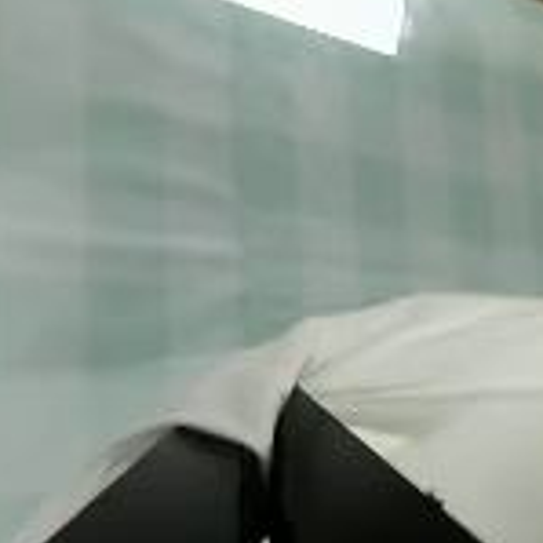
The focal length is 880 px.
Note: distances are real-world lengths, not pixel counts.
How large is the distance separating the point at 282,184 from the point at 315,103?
0.176ft

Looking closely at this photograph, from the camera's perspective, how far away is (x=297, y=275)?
16.96 inches

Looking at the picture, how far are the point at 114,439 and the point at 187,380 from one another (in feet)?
0.140

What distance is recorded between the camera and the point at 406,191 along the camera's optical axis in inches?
19.24

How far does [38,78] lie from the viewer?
367 mm

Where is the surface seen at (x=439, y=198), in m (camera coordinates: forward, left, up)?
(0.504, -0.096, 0.042)

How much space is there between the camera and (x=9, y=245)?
34.6 centimetres

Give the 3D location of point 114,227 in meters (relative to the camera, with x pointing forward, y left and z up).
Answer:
(0.376, 0.067, 0.019)

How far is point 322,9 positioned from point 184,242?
6.57 inches

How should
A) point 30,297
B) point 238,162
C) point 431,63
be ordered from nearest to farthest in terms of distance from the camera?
point 30,297 < point 238,162 < point 431,63

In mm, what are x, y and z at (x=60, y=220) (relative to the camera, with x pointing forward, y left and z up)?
(361, 87, 21)

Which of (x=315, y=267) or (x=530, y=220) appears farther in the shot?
(x=530, y=220)

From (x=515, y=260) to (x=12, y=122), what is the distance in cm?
31.6

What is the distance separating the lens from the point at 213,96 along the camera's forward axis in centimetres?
42.1

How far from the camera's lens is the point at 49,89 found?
0.369m

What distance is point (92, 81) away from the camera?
382 millimetres

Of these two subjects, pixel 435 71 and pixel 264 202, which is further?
pixel 435 71

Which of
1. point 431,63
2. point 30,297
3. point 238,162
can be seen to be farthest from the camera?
point 431,63

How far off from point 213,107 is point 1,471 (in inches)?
7.60

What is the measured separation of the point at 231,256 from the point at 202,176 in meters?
0.040

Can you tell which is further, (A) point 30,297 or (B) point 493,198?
(B) point 493,198

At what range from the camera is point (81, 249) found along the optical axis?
1.197 ft

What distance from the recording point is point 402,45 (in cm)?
51.0
